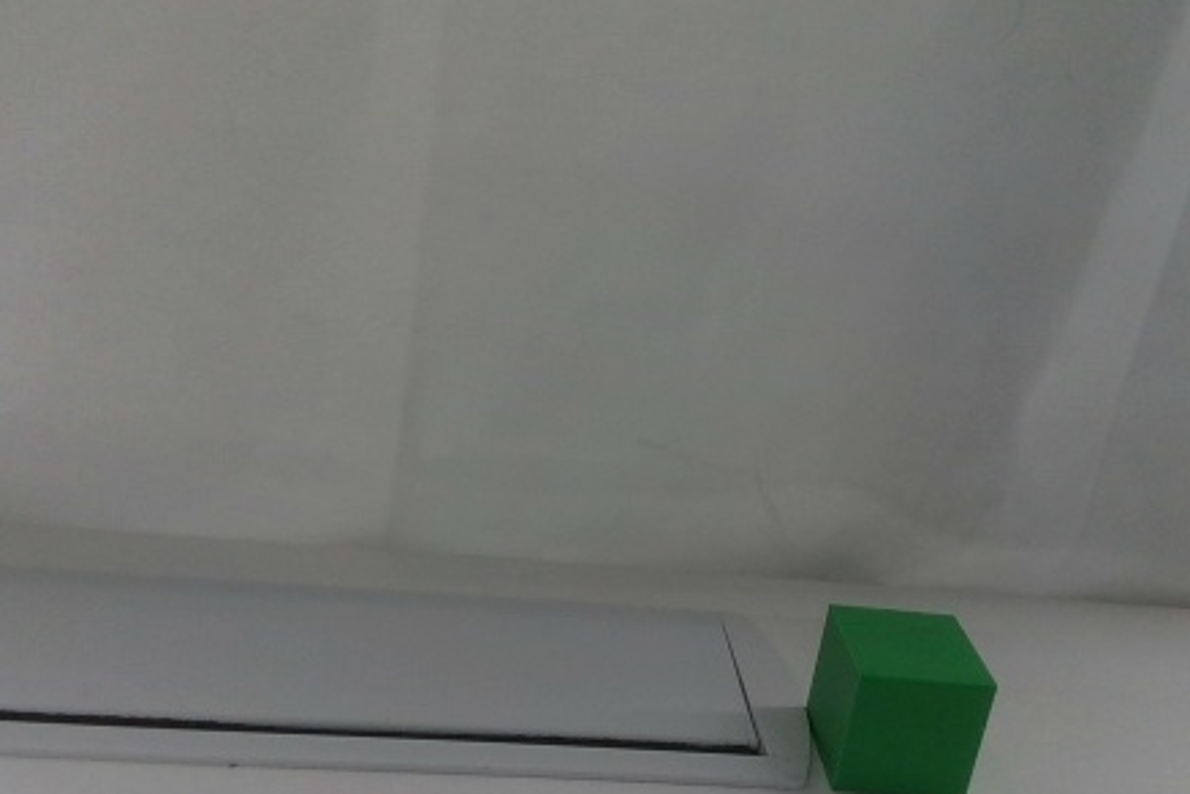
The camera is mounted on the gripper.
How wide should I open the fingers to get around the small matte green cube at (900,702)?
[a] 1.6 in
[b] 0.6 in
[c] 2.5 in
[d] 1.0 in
[c]
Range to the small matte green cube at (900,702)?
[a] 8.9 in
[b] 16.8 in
[b]
